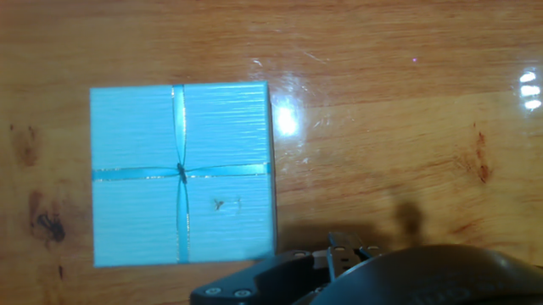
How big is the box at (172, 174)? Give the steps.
Actual size: about 15.1 cm
Opposite edges: (93, 177), (272, 171)
Size in the image = sqrt((272 - 93)^2 + (177 - 171)^2) = 179 px
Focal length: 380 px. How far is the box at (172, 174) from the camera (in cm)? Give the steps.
Depth = focal length * actual size / size in the image = 380 * 15.1 / 179 = 32.1 cm
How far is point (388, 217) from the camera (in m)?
0.394
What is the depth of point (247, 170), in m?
0.320
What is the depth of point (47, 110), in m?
0.403
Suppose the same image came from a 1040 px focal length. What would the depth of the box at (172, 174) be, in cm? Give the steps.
Depth = focal length * actual size / size in the image = 1040 * 15.1 / 179 = 87.7 cm
